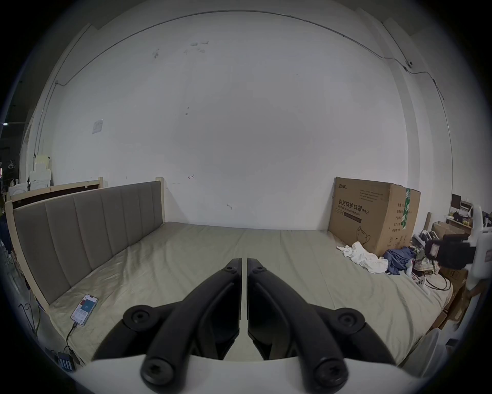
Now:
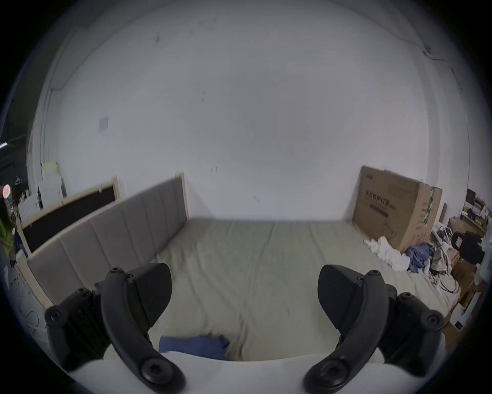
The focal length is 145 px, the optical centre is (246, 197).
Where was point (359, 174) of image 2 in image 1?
[332, 186]
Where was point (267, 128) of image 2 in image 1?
[242, 139]
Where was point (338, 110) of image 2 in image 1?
[311, 124]
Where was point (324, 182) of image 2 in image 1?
[296, 191]
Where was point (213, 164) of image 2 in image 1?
[191, 170]
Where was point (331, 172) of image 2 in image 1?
[303, 182]
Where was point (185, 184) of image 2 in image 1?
[164, 188]
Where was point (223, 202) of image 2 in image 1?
[198, 207]
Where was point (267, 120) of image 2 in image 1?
[242, 132]
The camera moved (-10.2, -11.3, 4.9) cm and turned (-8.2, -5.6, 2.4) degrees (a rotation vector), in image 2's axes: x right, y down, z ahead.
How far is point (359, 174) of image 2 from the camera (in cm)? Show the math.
In image 1: (332, 186)
Lens distortion: too large to triangulate
Estimated depth ≈ 101.9 cm
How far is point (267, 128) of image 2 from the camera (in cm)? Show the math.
In image 1: (242, 139)
Lens distortion: too large to triangulate
Estimated depth ≈ 97.6 cm
